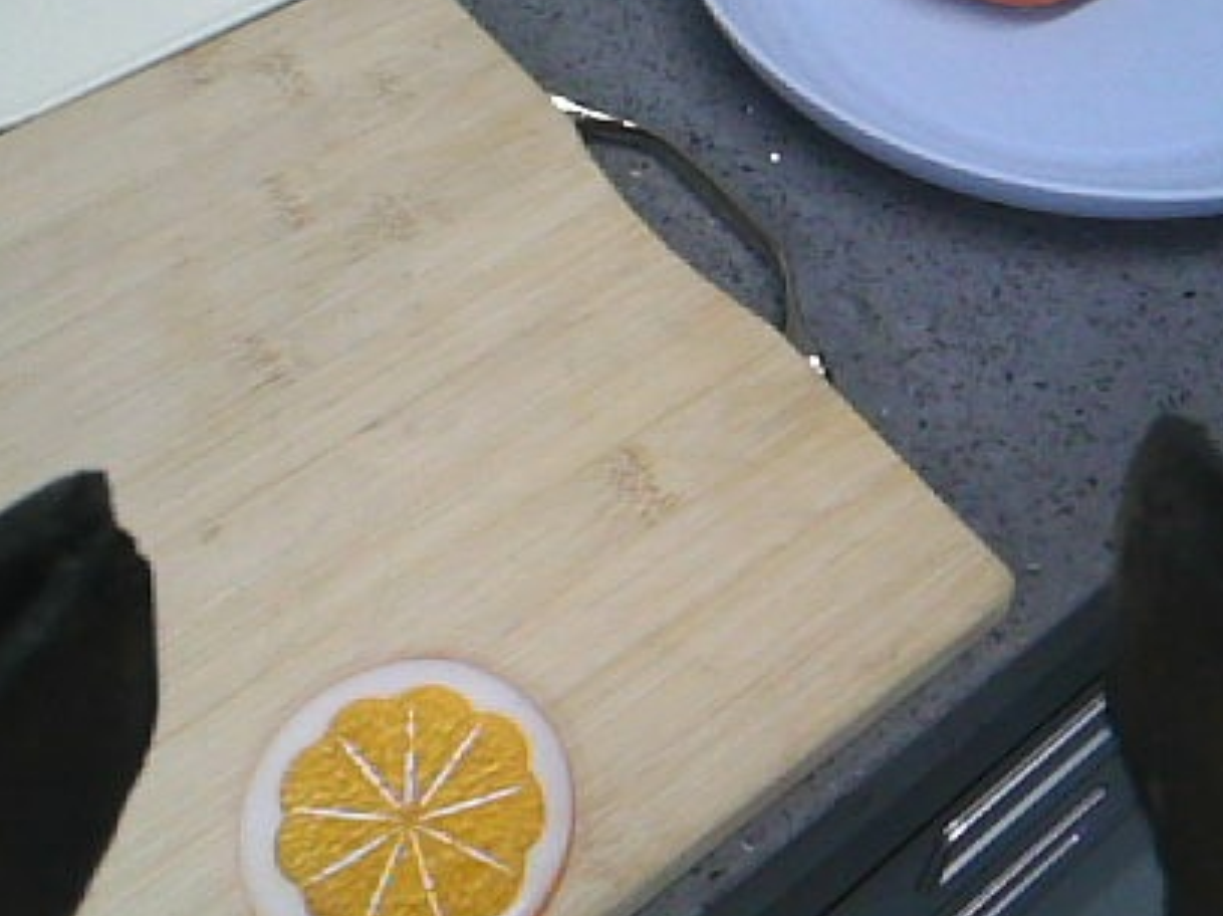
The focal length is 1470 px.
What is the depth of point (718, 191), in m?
0.371
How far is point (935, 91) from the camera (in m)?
0.393
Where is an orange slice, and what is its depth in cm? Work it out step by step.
Position in the image: (408, 806)
Edges: (242, 827), (570, 827)
Size in the image = 570 - 242 = 328 px
Real size ≈ 5.8 cm
Distance = focal length * real size / size in the image = 1470 * 5.8 / 328 = 26.0 cm
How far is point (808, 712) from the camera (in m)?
0.278
